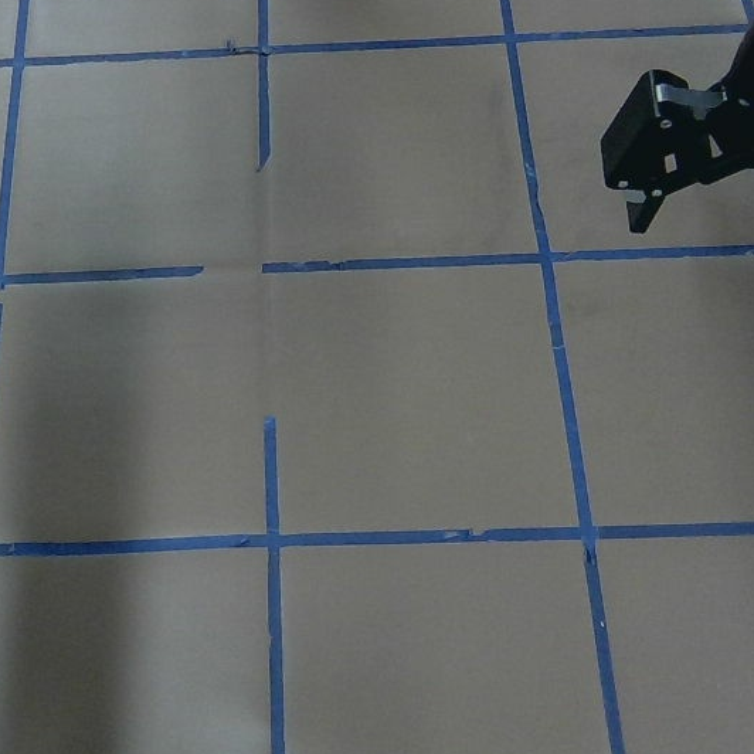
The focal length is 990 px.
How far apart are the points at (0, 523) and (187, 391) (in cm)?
18.5
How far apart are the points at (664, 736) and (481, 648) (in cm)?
13.8
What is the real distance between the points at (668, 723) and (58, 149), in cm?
69.8
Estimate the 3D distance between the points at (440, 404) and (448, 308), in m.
0.089
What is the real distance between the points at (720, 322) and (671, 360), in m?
0.057
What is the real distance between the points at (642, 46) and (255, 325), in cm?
46.9
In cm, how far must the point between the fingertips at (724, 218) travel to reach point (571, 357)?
32.3
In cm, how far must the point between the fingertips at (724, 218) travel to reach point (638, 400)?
32.9
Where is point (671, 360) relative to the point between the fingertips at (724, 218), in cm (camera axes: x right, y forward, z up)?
10.2, 30.3, -9.9
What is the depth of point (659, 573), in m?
0.761
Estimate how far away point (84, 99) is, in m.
0.974
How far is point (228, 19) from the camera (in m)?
0.997
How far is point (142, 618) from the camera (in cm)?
76.8
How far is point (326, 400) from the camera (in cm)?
83.1
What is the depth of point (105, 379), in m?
0.846
